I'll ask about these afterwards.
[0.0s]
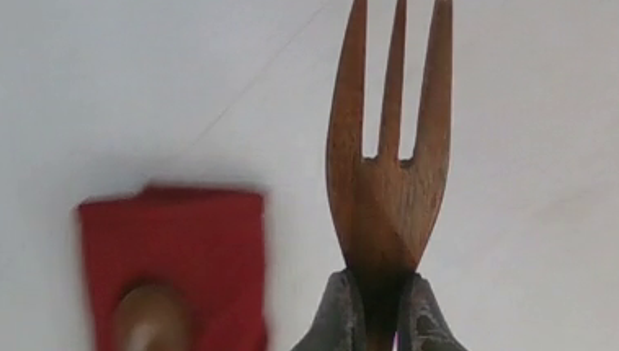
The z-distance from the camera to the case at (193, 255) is 336 mm.
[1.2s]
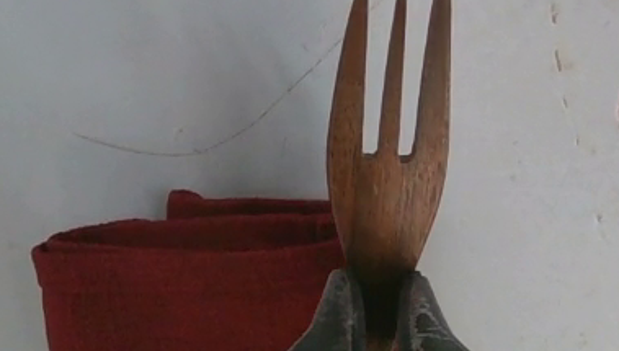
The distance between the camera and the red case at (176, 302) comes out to 167 mm.
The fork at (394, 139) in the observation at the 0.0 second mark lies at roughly 135 mm from the camera.
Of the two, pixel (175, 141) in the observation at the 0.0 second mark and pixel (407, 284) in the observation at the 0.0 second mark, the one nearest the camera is pixel (407, 284) in the observation at the 0.0 second mark.
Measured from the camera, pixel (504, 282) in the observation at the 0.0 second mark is 320 mm away.
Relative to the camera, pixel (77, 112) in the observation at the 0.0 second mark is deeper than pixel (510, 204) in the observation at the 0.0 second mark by 57 mm.
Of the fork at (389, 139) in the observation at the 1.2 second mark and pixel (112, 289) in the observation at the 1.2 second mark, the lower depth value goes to the fork at (389, 139) in the observation at the 1.2 second mark.
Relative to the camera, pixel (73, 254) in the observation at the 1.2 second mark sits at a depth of 170 mm.
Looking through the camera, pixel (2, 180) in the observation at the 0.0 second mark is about 389 mm away.
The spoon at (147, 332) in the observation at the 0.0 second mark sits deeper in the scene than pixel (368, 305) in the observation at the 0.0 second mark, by 214 mm.
